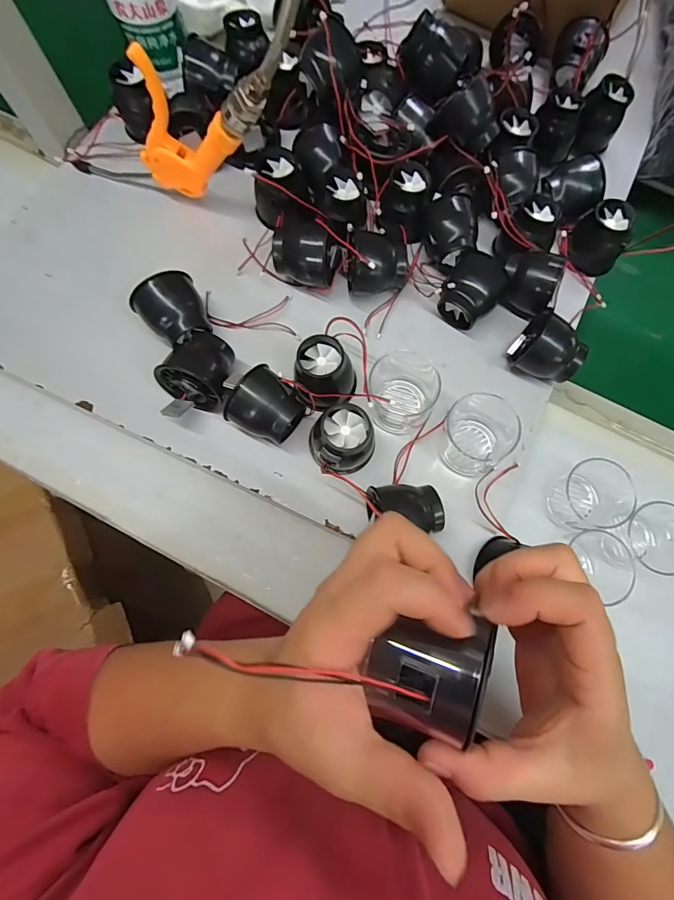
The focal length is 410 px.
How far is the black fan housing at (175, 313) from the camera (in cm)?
36.9
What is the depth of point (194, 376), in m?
0.337
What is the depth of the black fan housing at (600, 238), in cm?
41.1
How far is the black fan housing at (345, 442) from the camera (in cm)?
34.7
